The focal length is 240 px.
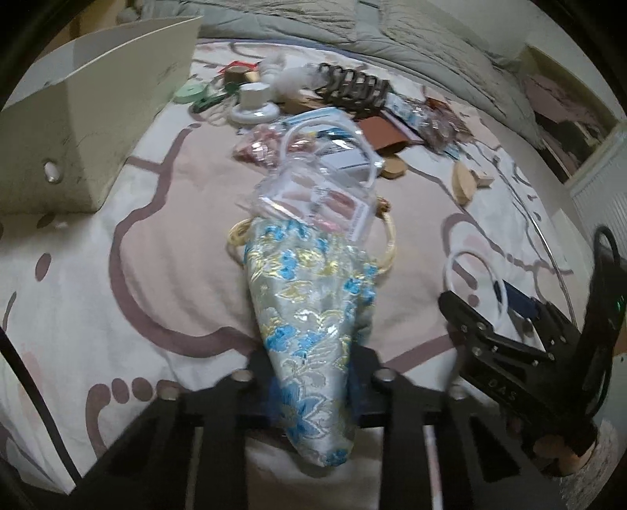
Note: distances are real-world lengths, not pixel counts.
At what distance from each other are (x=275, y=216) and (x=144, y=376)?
117 mm

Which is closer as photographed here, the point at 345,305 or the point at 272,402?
the point at 272,402

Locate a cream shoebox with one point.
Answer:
(78,130)

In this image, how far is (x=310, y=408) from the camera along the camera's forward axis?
0.08 meters

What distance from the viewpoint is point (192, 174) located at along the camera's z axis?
15.7 cm

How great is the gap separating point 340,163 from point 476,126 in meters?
0.53

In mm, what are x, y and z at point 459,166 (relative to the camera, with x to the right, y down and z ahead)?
(195, -135, 251)

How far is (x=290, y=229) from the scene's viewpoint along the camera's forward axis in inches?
4.64

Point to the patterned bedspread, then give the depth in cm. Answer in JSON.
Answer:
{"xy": [156, 243], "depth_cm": 12.4}

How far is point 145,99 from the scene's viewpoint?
0.15 m

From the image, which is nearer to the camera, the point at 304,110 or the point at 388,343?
the point at 388,343

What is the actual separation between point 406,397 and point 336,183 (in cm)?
15.1

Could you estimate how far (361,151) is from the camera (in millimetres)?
191

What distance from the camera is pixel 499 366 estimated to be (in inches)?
3.87

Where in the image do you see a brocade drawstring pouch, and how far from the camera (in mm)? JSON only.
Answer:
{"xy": [313, 314], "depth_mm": 98}

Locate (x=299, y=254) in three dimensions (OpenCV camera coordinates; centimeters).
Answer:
(-0.5, -0.7, 11.1)

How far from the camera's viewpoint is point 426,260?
0.17 meters

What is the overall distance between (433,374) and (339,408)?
3.27 inches

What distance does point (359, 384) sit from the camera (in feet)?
0.26

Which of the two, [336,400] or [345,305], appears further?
[345,305]
